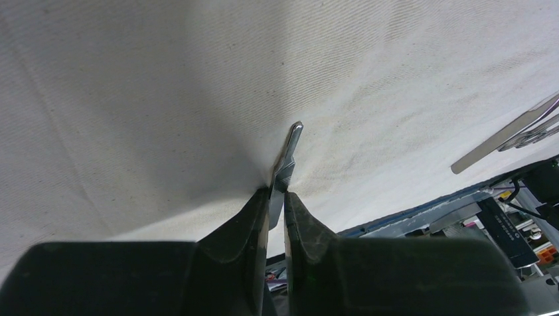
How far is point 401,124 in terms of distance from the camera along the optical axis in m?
0.133

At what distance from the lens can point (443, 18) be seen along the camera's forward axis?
7.9 centimetres

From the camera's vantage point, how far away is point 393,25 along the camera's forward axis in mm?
75

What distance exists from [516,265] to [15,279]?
43.79 inches

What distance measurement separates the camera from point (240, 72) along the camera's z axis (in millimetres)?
70

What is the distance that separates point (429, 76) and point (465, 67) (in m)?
0.016

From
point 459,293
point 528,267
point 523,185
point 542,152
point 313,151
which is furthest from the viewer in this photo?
point 528,267

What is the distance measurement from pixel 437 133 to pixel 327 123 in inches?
3.79

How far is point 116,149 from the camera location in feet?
0.253

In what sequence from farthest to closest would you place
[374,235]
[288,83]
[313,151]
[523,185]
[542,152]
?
[523,185], [374,235], [542,152], [313,151], [288,83]

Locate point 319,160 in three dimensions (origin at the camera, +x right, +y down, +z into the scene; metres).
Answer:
(0.019, 0.001, 0.136)

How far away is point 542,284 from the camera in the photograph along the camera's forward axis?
1.030 meters

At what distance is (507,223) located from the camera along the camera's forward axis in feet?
2.797

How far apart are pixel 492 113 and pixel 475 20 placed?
11.2cm

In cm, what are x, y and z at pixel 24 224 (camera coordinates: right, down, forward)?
(-8.2, 2.1, 9.1)

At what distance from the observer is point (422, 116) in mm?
135

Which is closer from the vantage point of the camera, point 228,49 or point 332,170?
point 228,49

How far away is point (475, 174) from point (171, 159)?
383mm

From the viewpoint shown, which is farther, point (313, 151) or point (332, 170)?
point (332, 170)

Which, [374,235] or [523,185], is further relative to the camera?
[523,185]

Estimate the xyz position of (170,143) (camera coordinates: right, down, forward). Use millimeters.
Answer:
(-32, -4, 83)

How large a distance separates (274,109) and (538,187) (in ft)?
2.246

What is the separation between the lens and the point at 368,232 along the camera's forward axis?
0.471 meters
